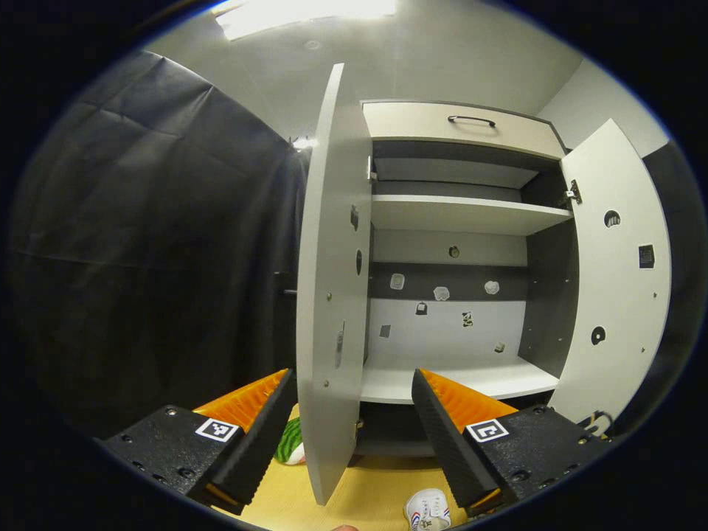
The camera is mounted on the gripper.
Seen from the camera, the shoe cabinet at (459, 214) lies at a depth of 0.483 m.
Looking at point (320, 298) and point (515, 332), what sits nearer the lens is point (320, 298).
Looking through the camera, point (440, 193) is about 0.664 m away.
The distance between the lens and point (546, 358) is 0.420 m.
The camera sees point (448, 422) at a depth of 0.075 m.
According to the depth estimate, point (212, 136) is 0.513 m from the camera.
